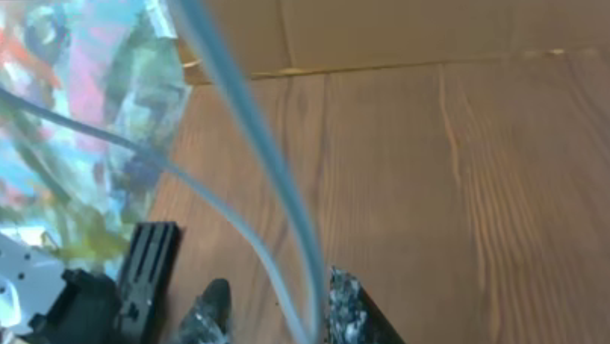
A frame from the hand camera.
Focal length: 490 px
Query: what is distance of the surface at (200, 81) to the camera
Tell me briefly.
Result: I'd say 96.6 centimeters.
Query: If I drew a straight line from the surface at (188, 102) to the surface at (471, 309), how long would it be? Tell me briefly.
Result: Straight line: 62.0 centimeters.
Query: For this image, determine the depth of the surface at (188, 102). Tell me briefly.
Result: Maybe 93.1 centimeters.
Query: Compute the norm of the vector from the surface at (135, 75) to the surface at (379, 265). Tell me briefly.
Result: The distance is about 65.6 centimeters.
Query: closer one? the surface at (471, 309) / the surface at (135, 75)
Tell me briefly.
Result: The surface at (471, 309) is closest.
Query: Is the surface at (379, 265) or is the surface at (120, 49) the farther one from the camera? Tell me briefly.
Result: Probably the surface at (120, 49).
Query: Need depth of the surface at (559, 328) from the camera. Tell me briefly.
Result: 53.8 centimeters.
